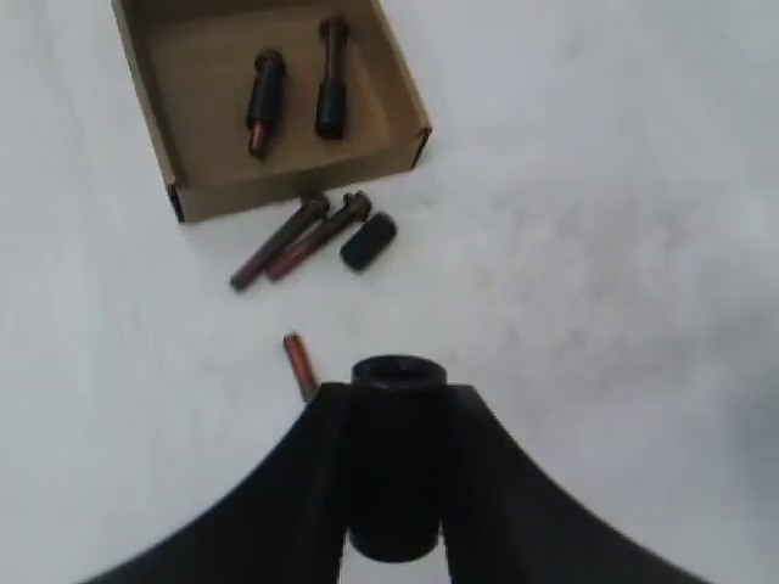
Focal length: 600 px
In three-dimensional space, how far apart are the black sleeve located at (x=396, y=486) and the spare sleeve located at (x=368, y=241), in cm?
roughly 24.9cm
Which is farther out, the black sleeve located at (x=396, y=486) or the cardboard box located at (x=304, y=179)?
the cardboard box
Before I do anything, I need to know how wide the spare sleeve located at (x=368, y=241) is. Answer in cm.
roughly 1.8cm
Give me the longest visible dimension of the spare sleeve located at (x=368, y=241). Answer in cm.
roughly 3.9cm
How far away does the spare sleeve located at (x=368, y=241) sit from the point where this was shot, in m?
roughly 0.349m
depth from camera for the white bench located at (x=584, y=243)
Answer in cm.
roughly 39.0cm
